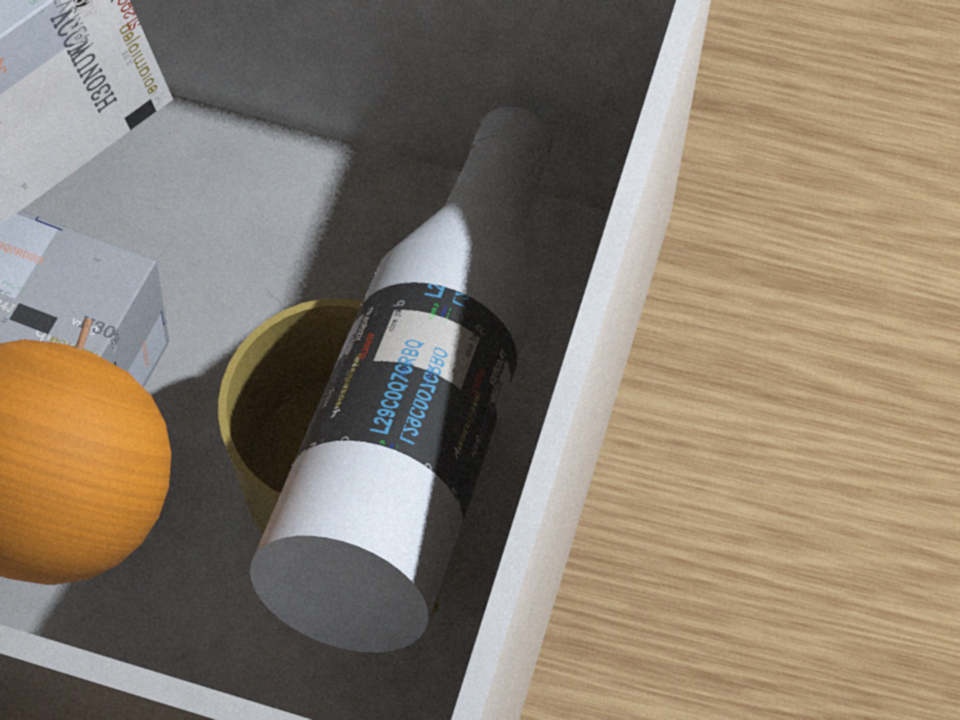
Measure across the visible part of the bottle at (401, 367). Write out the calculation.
Physical size: about 5.8 cm
Edge pixels: (345, 343), (501, 409)
Size in the image = sqrt((501 - 345)^2 + (409 - 343)^2) = 169 px
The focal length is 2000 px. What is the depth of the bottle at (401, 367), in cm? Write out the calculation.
Distance = focal length * physical size / size in the image = 2000 * 5.8 / 169 = 68.6 cm
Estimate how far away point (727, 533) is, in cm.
81.6
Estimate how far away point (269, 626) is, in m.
0.799
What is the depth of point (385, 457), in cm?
64.5
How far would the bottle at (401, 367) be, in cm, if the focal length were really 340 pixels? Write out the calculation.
Distance = focal length * physical size / size in the image = 340 * 5.8 / 169 = 11.7 cm
